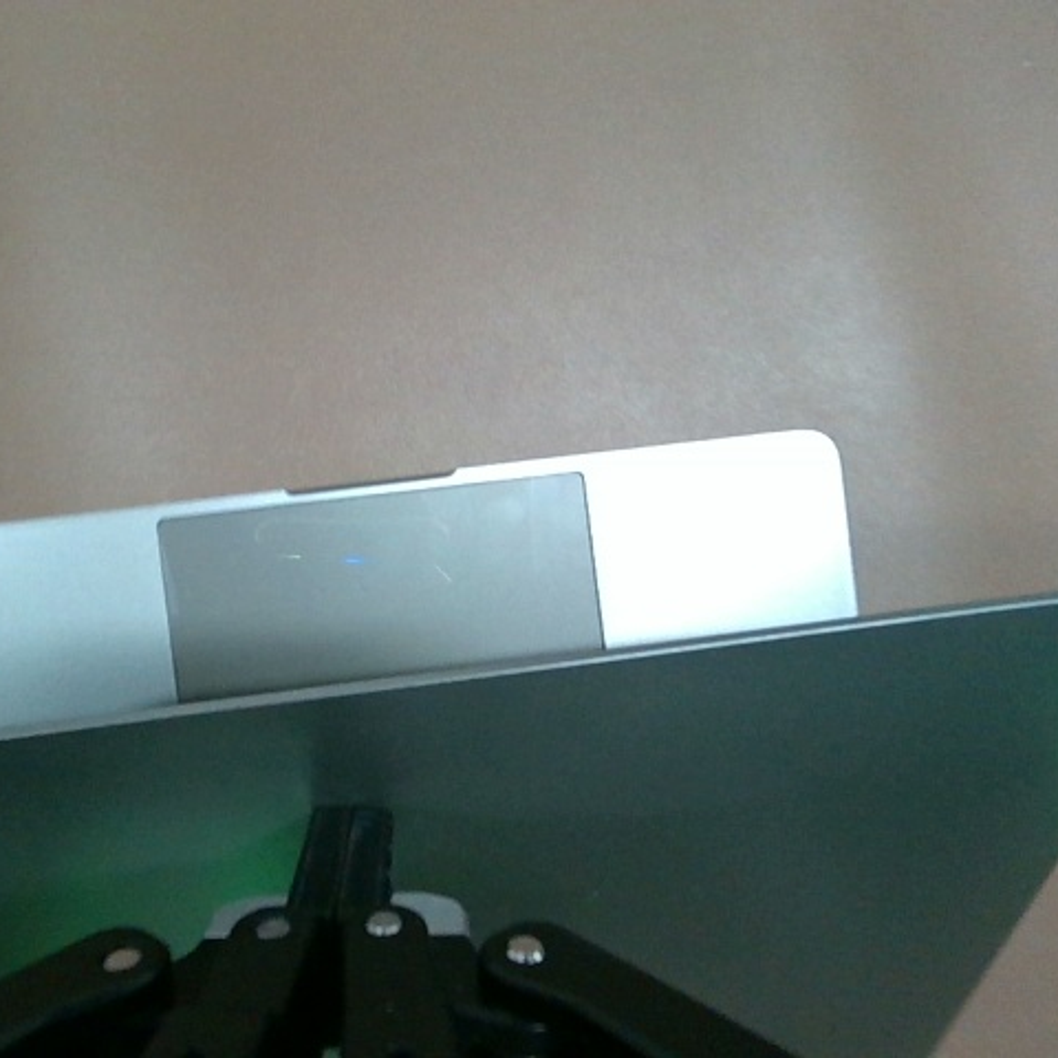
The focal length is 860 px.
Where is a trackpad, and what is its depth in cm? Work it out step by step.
Pixel: (380, 578)
Edges: (169, 611), (591, 558)
Size in the image = sqrt((591 - 169)**2 + (611 - 558)**2) = 425 px
Real size ~ 13.5 cm
Distance = focal length * real size / size in the image = 860 * 13.5 / 425 = 27.3 cm
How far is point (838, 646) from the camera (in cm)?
15.8
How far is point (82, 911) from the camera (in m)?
0.17
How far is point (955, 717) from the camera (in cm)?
16.8
